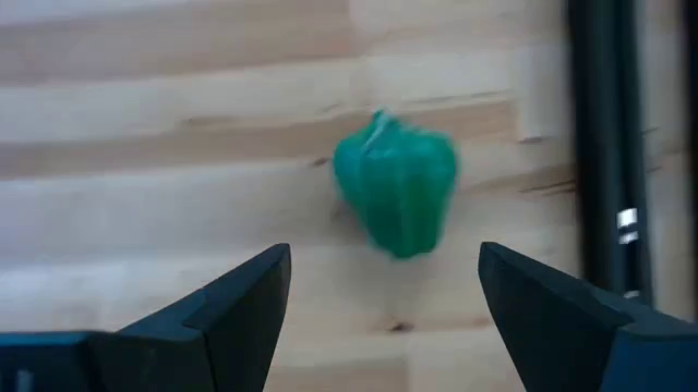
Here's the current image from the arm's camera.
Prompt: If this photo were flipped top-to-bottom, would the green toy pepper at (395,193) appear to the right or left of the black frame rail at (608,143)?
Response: Left.

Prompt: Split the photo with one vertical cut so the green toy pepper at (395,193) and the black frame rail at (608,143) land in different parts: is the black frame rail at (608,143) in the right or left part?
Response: Right.

